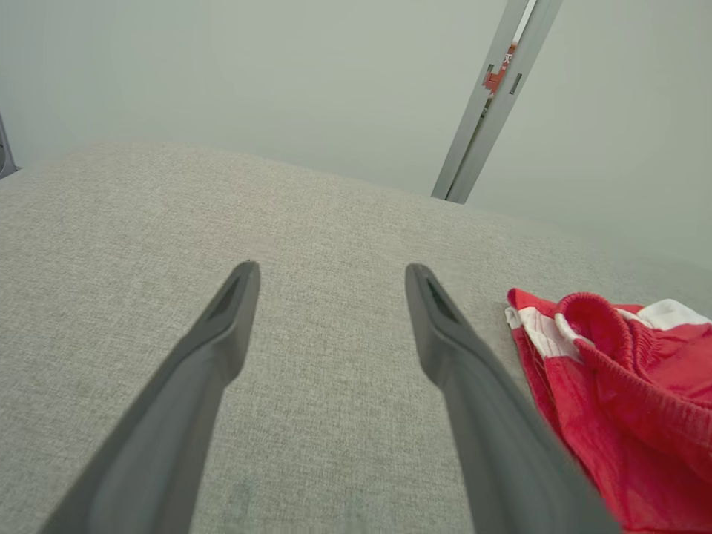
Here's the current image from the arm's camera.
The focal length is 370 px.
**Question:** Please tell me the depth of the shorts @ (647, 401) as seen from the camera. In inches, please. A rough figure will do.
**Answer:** Depth: 7 in.

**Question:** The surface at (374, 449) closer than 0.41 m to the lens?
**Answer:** Yes

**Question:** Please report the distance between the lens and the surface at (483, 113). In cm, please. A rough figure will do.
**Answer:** 68 cm, roughly.

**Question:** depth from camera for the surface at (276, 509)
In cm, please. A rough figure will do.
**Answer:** Its depth is about 15 cm.

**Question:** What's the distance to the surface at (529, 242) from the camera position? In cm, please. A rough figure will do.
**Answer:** Somewhere near 40 cm.

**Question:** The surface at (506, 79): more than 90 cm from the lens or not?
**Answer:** No

